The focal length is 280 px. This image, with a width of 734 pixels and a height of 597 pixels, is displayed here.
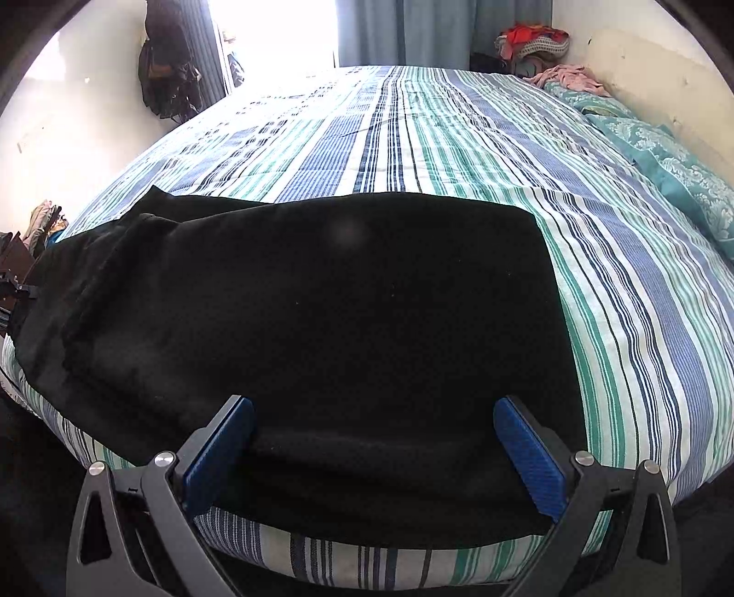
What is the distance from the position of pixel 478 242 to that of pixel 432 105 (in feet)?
1.876

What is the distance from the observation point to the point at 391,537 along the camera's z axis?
78 mm

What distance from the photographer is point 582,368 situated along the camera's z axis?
0.381 ft

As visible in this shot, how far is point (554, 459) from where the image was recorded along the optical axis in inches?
2.24

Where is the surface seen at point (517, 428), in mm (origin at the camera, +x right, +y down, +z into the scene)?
(51, 43, 79)

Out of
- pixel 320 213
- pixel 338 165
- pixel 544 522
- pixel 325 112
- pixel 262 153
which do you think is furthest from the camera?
pixel 325 112

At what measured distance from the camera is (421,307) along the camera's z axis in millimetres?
124

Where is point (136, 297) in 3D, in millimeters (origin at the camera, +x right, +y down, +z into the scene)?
(-158, -4, 147)

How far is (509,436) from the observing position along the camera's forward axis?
83 mm

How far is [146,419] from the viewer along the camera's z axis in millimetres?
102

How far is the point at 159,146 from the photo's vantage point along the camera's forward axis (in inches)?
22.93

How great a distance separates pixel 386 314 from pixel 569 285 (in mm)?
135

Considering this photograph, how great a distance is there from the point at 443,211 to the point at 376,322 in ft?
0.237

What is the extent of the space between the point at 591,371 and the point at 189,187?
44.9cm

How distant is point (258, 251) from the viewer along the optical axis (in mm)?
149

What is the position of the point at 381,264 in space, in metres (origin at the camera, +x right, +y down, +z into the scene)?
(0.007, -0.016, 0.135)

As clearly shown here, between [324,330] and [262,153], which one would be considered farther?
[262,153]

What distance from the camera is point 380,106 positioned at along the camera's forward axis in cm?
49.4

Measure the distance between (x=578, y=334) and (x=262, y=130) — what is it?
54.5 centimetres

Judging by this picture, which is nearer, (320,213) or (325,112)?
(320,213)

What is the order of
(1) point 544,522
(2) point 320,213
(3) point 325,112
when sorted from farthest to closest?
(3) point 325,112
(2) point 320,213
(1) point 544,522

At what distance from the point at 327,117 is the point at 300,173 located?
0.853 ft

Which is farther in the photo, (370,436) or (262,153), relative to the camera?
(262,153)
